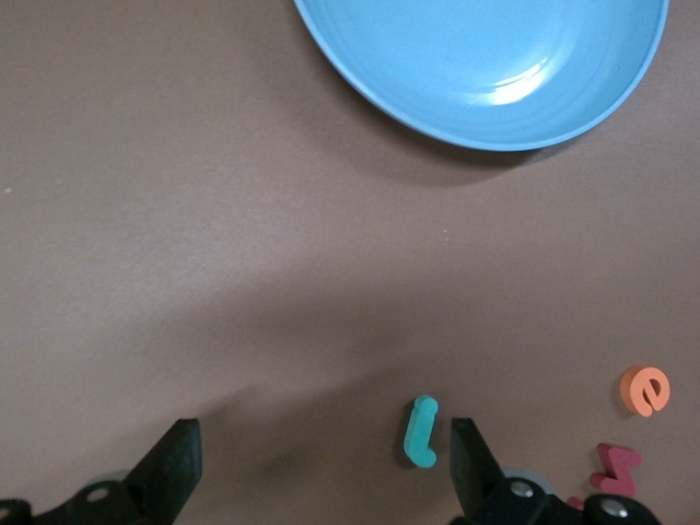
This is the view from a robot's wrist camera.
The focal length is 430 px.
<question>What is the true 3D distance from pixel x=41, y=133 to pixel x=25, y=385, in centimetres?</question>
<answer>11.0 cm.</answer>
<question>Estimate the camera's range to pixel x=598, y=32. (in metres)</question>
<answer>0.233 m.</answer>
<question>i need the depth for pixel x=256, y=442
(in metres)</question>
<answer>0.198 m.</answer>
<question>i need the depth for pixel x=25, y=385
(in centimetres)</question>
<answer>18.1 cm.</answer>
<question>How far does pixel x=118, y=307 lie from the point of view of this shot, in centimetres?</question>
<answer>18.9 cm.</answer>
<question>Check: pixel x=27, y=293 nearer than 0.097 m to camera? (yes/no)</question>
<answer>No.</answer>
